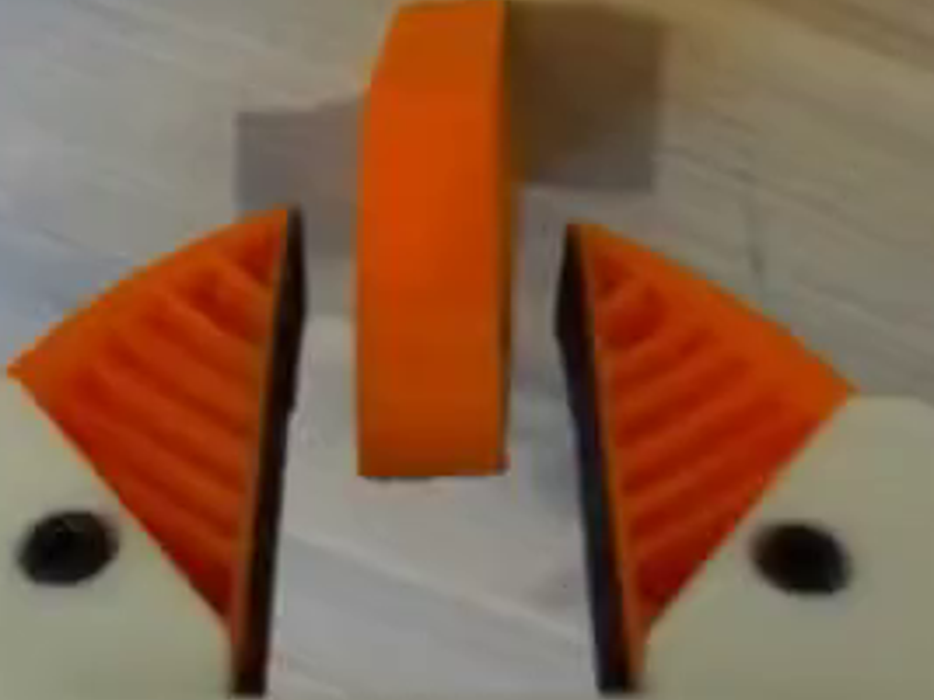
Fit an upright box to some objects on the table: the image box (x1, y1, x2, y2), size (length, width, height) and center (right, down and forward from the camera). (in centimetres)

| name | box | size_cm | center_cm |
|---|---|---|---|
| orange block | [357, 0, 514, 480] | [4.8, 2.0, 8.9] | [-0.2, -2.7, 19.5] |

